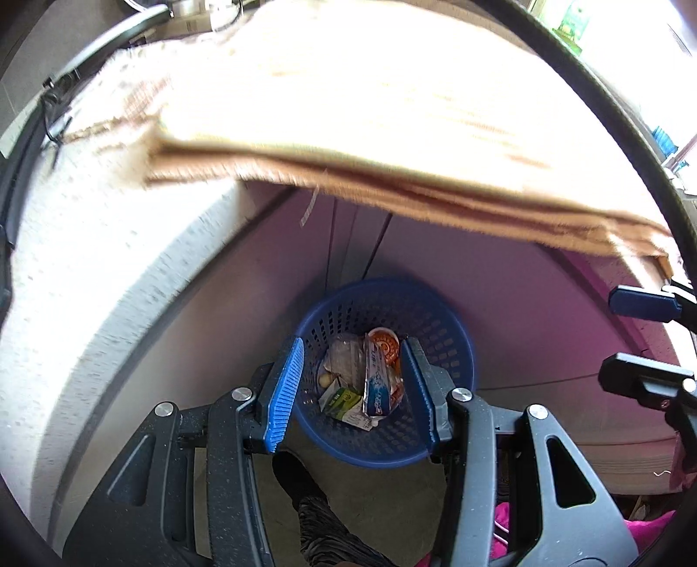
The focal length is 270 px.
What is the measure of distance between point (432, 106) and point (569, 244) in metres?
0.14

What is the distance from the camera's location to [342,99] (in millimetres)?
144

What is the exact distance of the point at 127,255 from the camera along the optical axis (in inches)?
3.81

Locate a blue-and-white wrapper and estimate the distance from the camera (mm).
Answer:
(377, 386), 460 mm

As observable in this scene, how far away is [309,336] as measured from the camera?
1.248ft

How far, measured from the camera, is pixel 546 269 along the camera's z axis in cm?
20.5

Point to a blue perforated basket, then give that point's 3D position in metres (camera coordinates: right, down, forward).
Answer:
[453, 344], at (0.149, 0.097, 0.357)

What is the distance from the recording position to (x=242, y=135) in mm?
119

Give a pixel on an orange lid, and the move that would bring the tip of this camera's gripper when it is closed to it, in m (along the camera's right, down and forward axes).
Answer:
(385,344), offset (0.069, 0.094, 0.367)

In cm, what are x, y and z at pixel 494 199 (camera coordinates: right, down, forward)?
(8.9, -4.7, 14.3)

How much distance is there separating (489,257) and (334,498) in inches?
35.27

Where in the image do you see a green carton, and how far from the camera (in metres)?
[344, 399], 0.443 metres

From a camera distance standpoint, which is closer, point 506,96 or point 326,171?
point 326,171

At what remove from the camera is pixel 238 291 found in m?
0.23

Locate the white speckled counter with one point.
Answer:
(87, 261)

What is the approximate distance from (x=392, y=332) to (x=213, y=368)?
32.7 centimetres

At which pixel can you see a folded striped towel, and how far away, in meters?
(392, 131), 0.143 meters

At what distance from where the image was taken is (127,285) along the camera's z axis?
0.301 feet

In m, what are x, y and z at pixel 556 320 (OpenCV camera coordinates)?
(0.227, 0.048, 0.227)

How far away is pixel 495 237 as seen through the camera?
0.756 ft

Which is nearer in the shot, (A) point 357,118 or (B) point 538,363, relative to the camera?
(A) point 357,118

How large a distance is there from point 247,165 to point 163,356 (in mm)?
162

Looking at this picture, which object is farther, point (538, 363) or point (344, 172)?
point (538, 363)
